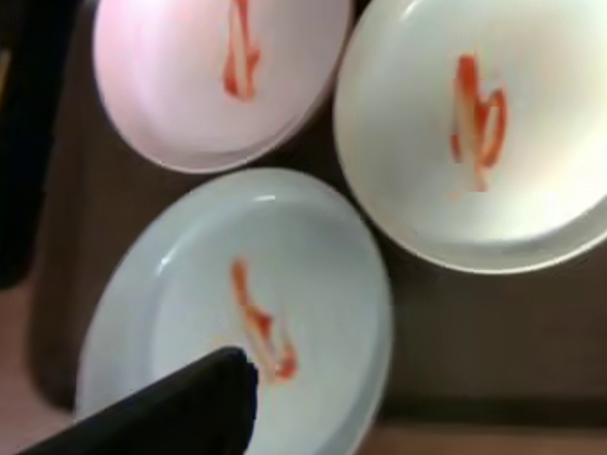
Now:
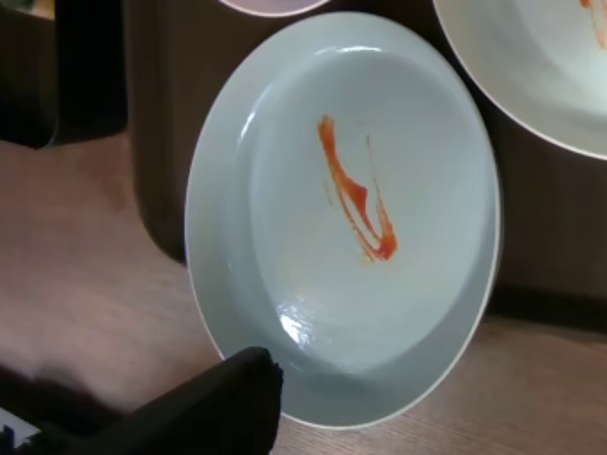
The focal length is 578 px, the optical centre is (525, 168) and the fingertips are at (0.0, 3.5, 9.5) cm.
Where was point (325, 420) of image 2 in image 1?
out of view
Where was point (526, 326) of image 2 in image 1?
[410, 427]
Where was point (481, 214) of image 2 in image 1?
[374, 333]
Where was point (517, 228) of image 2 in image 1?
[405, 346]
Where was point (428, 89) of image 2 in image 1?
[335, 231]
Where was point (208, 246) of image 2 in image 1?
[107, 370]
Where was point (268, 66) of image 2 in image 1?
[189, 215]
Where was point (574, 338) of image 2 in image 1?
[450, 433]
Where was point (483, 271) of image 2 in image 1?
[373, 383]
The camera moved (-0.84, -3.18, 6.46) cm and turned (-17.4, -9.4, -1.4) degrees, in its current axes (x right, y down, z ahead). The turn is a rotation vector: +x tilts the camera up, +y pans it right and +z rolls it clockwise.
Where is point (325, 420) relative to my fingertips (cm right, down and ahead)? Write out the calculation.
Match in image 1: out of view, so can't triangulate
Depth by eye ≈ 26.2 cm
Right of the camera = (x − centre x) × depth ÷ focal length = (325 − 525) × 26.2 ÷ 578 = -9.1 cm
Down from the camera = (y − centre y) × depth ÷ focal length = (420 − 168) × 26.2 ÷ 578 = 11.4 cm
From the fingertips = (right, down, depth) − fingertips = (-9.1, 11.4, 26.2) − (0.0, 3.5, 9.5) = (-9.1, 7.9, 16.7) cm
Would closing now pinch that exact spot? no
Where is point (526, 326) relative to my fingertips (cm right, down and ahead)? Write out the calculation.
Match in image 1: (410, 427)
Lens distortion: small
Corrected for the turn = (410, 427) rotated by (17.4, 9.4, 1.4) degrees = (509, 232)
Disparity in y = 232 − 326 = -94 px
Pixels from centre = 232 − 168 = 64 px
Depth = (focal length × move down − pixels from centre × move ahead) ÷ disparity = (578 × (-3.18) − 64 × 6.46) ÷ (-94) = (-1838.04 − 413.44) ÷ (-94) = -2251.48 ÷ (-94) = 24.0 cm
Right of the camera = (x − centre x) × depth ÷ focal length = (526 − 525) × 24.0 ÷ 578 = 0.0 cm
Down from the camera = (y − centre y) × depth ÷ focal length = (326 − 168) × 24.0 ÷ 578 = 6.6 cm
From the fingertips = (right, down, depth) − fingertips = (0.0, 6.6, 24.0) − (0.0, 3.5, 9.5) = (0.0, 3.1, 14.5) cm
Would closing now pinch that exact spot? no
